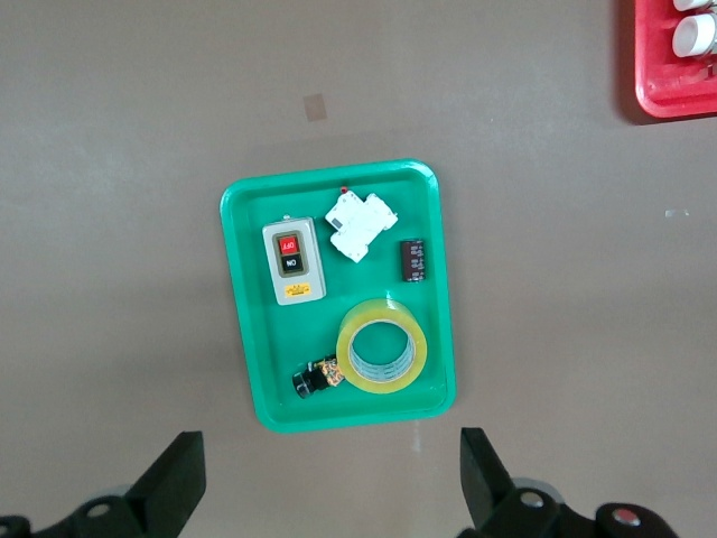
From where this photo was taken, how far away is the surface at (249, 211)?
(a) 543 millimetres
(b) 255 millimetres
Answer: (a)
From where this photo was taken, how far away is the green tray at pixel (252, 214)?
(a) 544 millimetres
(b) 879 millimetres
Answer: (a)
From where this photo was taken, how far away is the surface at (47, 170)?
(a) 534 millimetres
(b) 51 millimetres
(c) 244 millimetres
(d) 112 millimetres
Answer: (a)
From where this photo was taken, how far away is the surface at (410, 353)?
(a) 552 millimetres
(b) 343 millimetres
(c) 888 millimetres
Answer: (a)
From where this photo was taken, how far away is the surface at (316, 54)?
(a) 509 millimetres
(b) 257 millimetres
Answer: (a)
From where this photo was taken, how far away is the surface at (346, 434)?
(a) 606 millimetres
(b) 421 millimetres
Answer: (a)
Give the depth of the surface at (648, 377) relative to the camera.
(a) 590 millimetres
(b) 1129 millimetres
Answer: (a)
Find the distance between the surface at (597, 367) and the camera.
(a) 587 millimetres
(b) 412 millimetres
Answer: (a)
